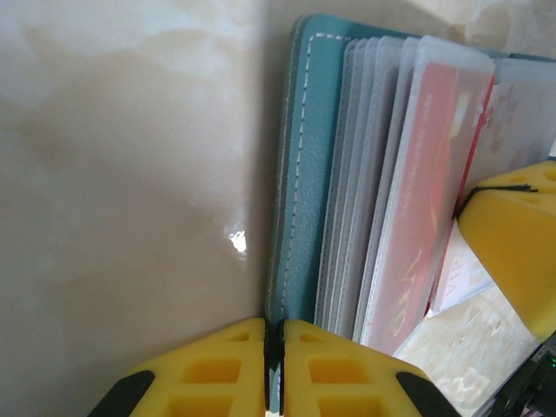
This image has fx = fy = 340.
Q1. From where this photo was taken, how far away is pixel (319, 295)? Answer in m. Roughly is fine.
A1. The distance between the lens and pixel (319, 295) is 0.09 metres.

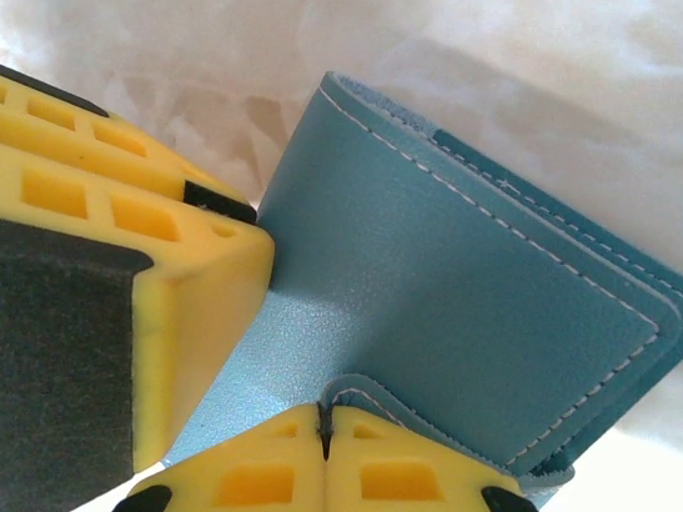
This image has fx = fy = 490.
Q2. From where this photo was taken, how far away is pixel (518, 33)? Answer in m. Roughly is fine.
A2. The distance between the lens and pixel (518, 33) is 0.09 metres.

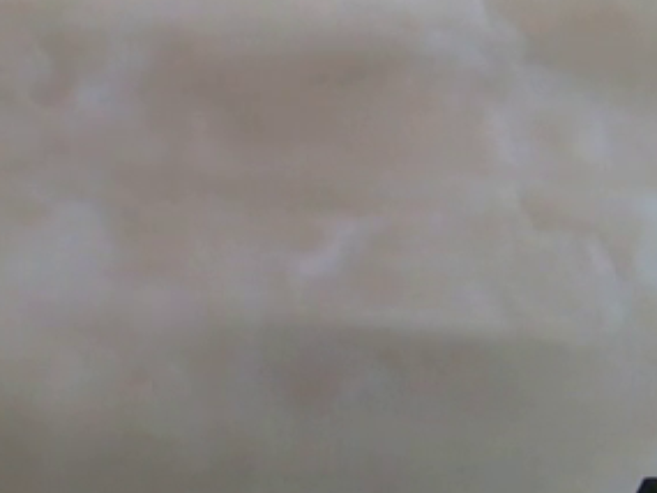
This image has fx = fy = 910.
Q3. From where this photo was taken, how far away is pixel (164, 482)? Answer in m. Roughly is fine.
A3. The distance between the lens and pixel (164, 482) is 0.15 metres.

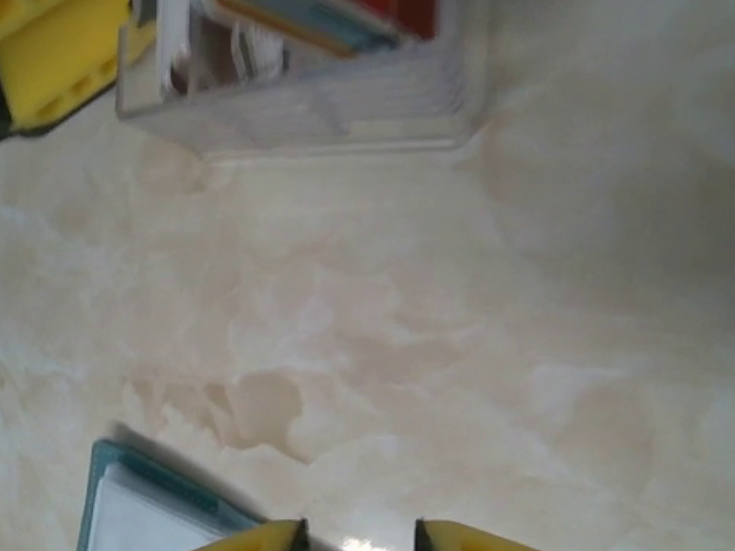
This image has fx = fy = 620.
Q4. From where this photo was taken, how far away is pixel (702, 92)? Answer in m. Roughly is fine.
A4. The distance between the lens and pixel (702, 92) is 0.13 metres.

